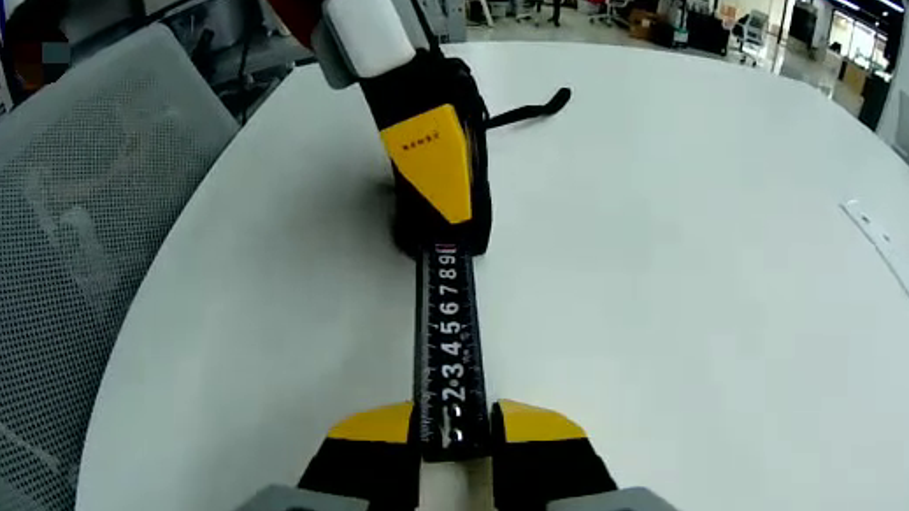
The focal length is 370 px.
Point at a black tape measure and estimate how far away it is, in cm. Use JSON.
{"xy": [451, 408], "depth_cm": 11.2}
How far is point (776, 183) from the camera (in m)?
0.239
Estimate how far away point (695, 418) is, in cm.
11.5
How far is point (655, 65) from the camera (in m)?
0.467
